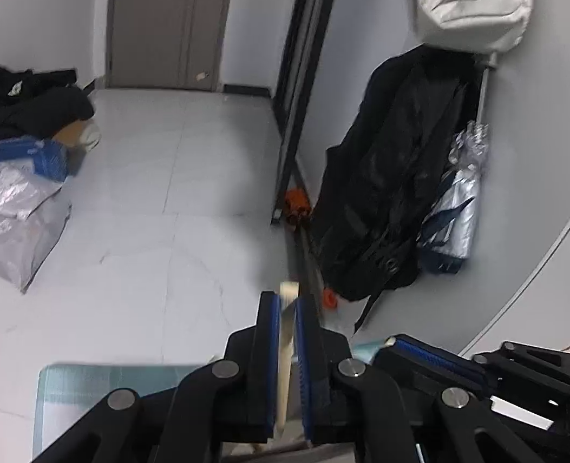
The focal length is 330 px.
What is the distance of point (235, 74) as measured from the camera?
2.219 metres

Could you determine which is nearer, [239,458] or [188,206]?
[239,458]

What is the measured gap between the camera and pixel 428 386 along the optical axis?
12.1cm

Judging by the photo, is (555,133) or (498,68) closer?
(555,133)

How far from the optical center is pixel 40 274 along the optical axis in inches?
31.79

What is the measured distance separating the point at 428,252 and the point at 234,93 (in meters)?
2.207

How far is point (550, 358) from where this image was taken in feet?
0.429

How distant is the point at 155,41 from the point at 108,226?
162.0 centimetres

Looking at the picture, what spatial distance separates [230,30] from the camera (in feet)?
6.515

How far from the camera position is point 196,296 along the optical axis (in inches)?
35.72

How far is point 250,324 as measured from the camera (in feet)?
2.867

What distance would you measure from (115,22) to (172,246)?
73.11 inches

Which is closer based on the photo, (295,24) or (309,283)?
(309,283)

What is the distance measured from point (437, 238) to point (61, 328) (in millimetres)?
885

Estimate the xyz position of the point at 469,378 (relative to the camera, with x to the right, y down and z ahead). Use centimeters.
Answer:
(8.3, 6.7, 12.4)

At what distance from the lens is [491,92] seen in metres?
0.396

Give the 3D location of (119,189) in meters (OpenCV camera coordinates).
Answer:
(-0.650, -0.162, 1.196)
